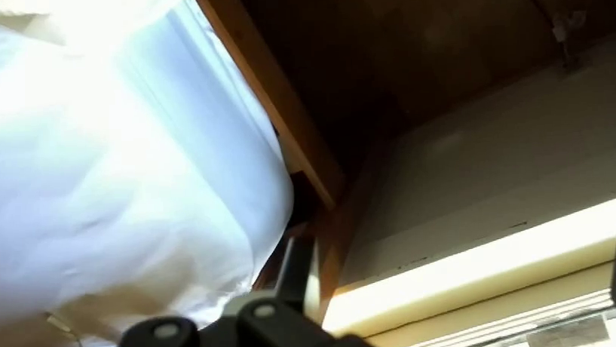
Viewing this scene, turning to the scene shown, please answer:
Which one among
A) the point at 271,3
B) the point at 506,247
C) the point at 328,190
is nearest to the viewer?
the point at 506,247

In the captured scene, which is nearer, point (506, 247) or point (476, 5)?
point (506, 247)

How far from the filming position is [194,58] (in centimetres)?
73.6

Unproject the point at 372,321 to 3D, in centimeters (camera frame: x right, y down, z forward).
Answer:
(9.0, 20.7, 76.1)

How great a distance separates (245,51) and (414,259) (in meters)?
0.402

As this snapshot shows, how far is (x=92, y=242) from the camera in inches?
26.95

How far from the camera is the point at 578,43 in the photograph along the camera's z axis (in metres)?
1.063

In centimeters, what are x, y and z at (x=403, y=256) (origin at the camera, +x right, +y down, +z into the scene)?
(12.8, 11.2, 73.3)

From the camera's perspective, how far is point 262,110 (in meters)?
0.861

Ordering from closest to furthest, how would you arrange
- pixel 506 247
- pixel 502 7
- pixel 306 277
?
pixel 306 277, pixel 506 247, pixel 502 7

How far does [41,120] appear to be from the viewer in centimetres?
60.6

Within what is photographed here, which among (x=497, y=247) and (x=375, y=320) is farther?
(x=375, y=320)

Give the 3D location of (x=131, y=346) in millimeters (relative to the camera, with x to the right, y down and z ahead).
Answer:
(-33, 32, 106)

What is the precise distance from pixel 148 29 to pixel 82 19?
0.102 metres

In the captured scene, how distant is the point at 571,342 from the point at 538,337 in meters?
0.042

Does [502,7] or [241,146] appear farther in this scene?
[502,7]

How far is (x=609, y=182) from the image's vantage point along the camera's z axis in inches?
24.31

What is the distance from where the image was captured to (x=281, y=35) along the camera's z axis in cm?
126.4

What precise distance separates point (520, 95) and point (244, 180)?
21.70 inches

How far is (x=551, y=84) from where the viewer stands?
963 millimetres

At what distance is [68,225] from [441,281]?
0.454 m

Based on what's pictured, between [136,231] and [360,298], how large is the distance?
29.7cm

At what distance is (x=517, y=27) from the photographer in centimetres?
109.9
